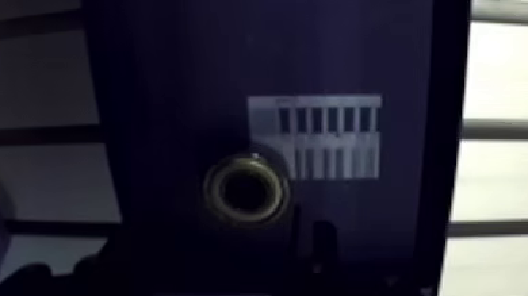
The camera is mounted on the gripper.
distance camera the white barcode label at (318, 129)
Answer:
It's roughly 19.9 cm from the lens.
